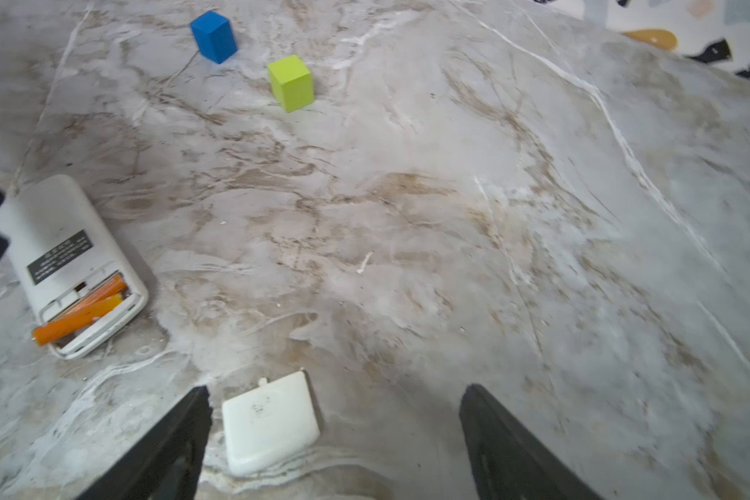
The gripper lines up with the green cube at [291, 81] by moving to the left.
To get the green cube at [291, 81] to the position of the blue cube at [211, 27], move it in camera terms 84 millimetres left, 66 millimetres up and 35 millimetres forward.
